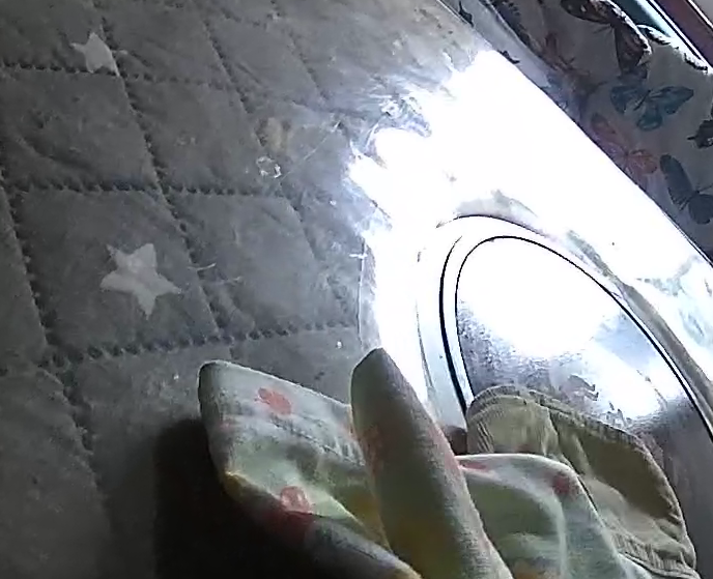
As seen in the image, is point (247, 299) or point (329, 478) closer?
point (329, 478)

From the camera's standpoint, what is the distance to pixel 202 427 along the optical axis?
0.645 ft

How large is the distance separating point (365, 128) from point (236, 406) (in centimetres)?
21.2

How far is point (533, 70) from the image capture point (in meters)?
1.724

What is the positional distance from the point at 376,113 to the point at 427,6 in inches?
8.76

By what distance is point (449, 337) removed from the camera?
0.304 meters

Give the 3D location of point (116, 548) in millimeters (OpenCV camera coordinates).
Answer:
(-55, 54, 158)

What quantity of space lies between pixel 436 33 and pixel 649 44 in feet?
4.875

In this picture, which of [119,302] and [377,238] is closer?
[119,302]

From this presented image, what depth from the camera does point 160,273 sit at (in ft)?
0.729

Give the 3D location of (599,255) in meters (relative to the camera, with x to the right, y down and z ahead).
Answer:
(0.153, -0.025, 0.478)

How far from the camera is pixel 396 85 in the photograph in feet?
1.397

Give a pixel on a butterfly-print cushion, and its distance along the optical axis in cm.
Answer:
(628, 80), 181.4 cm

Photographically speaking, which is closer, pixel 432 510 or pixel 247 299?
pixel 432 510

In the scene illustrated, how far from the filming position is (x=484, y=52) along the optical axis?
22.99 inches

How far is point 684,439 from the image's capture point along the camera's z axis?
408 mm

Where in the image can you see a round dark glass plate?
(577,341)

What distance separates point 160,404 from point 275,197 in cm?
11.2

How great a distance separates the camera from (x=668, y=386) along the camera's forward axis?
0.437 m
